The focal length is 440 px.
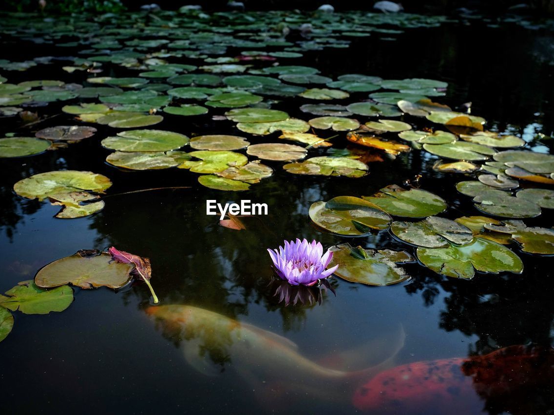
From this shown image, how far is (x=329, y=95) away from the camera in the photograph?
3.37 metres

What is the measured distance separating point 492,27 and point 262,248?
9.66 metres

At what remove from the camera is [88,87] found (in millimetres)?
3457

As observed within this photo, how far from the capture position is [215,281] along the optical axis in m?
1.35

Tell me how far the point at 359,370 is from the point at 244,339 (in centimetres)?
29

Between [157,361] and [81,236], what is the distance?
0.69 metres

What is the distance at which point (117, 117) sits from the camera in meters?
2.72

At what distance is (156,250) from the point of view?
58.8 inches

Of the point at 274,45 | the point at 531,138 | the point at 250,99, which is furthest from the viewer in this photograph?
the point at 274,45

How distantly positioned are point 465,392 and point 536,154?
69.7 inches

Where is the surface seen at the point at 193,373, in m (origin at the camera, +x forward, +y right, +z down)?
(1.03, -0.19, 0.38)

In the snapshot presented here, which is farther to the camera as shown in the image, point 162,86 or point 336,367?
point 162,86

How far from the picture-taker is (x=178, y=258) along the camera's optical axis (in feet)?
4.79

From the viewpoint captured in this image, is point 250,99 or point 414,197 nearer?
point 414,197

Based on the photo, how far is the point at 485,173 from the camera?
2124 mm

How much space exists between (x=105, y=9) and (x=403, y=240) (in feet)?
31.6

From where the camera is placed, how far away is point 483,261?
1439 mm

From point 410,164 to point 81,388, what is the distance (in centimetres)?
179

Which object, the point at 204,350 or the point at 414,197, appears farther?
the point at 414,197

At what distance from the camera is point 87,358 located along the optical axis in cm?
106

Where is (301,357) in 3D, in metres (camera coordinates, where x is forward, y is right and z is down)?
(1.08, 0.06, 0.37)

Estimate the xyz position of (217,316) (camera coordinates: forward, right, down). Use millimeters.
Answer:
(1208, -161, 297)

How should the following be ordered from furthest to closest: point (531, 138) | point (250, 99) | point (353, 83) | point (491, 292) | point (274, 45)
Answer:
1. point (274, 45)
2. point (353, 83)
3. point (250, 99)
4. point (531, 138)
5. point (491, 292)
